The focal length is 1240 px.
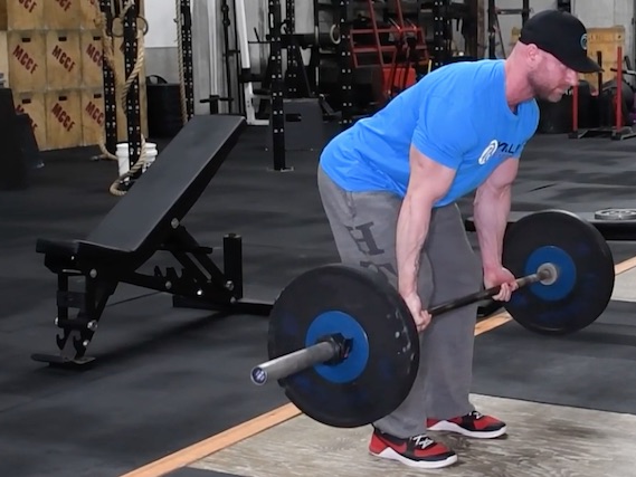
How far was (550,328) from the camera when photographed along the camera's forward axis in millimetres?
3225

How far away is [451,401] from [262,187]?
5153mm

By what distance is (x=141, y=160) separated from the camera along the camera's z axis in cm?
751

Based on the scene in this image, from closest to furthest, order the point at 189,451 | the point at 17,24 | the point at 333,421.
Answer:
the point at 333,421 → the point at 189,451 → the point at 17,24

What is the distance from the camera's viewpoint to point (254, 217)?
6.82 meters

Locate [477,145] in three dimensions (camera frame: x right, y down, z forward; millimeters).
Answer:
(326, -189, 2537)

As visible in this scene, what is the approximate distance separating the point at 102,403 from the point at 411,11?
33.0 feet

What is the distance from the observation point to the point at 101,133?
10.9m

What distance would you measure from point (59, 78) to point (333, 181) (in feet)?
26.5

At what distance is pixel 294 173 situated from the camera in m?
8.69

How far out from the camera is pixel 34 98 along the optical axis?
33.4ft

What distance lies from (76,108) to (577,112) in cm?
446

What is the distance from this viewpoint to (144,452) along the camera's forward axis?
304cm

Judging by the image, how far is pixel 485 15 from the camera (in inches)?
559

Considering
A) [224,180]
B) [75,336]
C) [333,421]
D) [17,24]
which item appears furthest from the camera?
[17,24]

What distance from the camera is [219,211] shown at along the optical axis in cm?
705

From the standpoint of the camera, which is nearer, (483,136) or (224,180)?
(483,136)

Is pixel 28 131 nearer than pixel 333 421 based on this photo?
No

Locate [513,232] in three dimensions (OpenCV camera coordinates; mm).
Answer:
(510, -15, 3244)

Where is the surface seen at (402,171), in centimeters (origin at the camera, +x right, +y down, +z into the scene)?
(18, -14, 268)

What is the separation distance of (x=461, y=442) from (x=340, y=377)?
25.6 inches

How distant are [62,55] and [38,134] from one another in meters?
0.71
